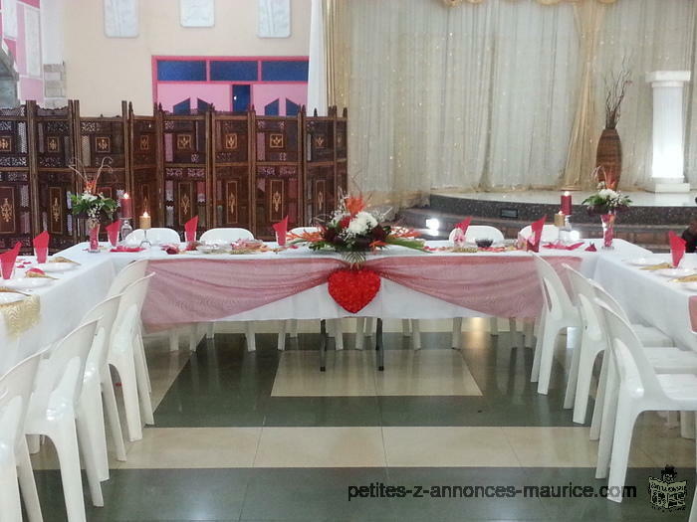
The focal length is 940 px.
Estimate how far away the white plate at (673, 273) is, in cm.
499.6
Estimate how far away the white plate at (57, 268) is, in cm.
516.8
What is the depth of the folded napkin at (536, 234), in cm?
589.5
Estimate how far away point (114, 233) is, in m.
6.062
